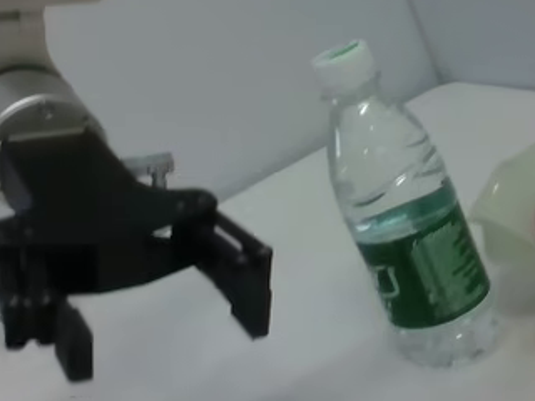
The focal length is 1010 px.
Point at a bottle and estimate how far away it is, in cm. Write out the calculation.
Location: (393, 187)
Opposite edges: (337, 49), (462, 362)
Size in pixels = √((462 − 337)² + (362 − 49)²) = 337 px
Actual size ≈ 18.0 cm
Depth = focal length × actual size / size in pixels = 1010 × 18.0 / 337 = 53.9 cm
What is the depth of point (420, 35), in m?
1.013
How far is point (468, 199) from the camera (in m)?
0.730
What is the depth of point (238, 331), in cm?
68.3
